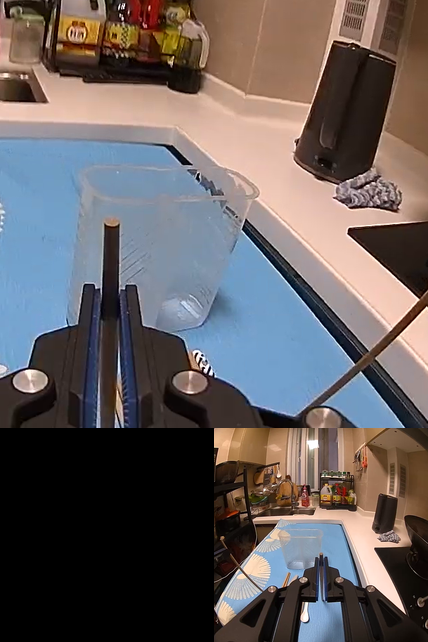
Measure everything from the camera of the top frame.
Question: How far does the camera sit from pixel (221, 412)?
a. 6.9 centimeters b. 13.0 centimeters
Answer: a

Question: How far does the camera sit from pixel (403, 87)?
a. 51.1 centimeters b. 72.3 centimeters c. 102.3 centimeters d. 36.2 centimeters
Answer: c

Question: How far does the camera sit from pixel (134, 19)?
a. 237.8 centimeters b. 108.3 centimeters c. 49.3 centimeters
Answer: b

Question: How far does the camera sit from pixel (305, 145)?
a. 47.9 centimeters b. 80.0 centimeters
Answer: b

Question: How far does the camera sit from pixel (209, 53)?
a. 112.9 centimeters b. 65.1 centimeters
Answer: a

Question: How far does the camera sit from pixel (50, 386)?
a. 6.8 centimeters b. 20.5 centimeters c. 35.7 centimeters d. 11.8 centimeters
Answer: a

